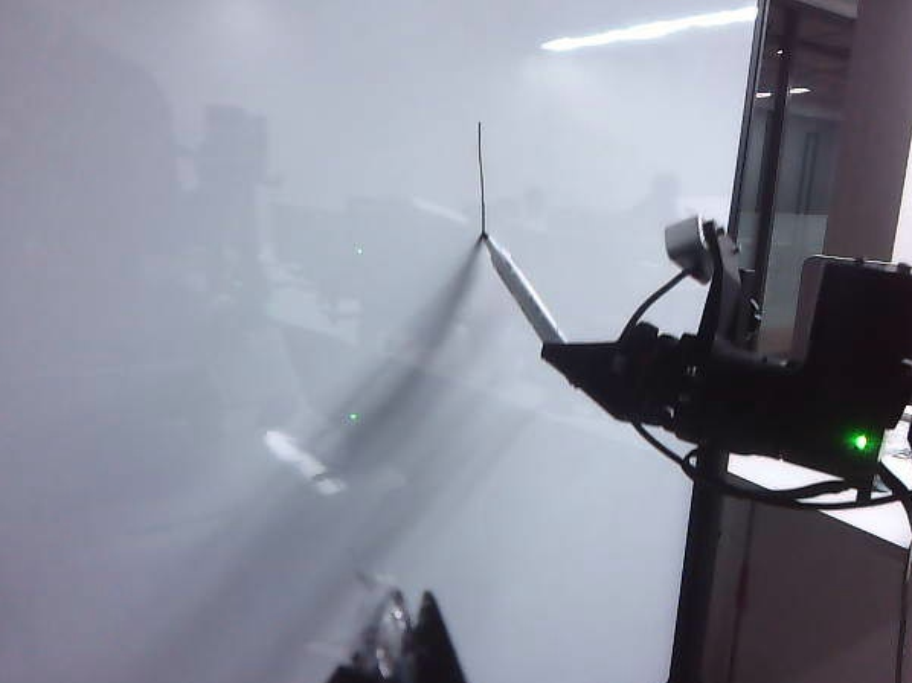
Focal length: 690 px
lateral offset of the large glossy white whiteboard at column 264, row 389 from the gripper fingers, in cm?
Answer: left: 12.3 cm
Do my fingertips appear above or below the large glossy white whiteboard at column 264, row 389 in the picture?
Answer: below
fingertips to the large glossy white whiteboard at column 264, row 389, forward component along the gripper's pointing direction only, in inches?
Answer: 11.5 in
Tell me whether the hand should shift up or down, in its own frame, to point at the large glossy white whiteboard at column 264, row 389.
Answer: down
